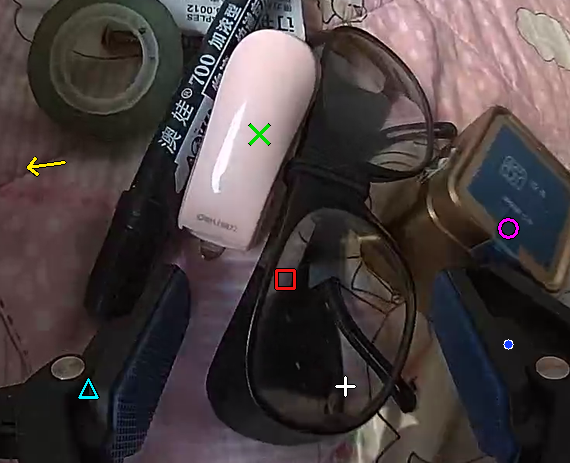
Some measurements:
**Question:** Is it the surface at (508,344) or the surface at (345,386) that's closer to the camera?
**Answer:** surface at (508,344)

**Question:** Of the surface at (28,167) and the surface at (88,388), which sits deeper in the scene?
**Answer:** surface at (28,167)

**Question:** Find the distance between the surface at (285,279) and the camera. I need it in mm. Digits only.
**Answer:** 124

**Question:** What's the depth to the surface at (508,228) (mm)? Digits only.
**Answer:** 121

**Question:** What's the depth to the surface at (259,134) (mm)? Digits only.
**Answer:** 117

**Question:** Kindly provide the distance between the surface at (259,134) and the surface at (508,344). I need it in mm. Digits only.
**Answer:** 76

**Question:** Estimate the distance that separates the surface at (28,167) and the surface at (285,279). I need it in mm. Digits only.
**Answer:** 81

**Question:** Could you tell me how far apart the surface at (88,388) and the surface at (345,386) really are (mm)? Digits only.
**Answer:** 81

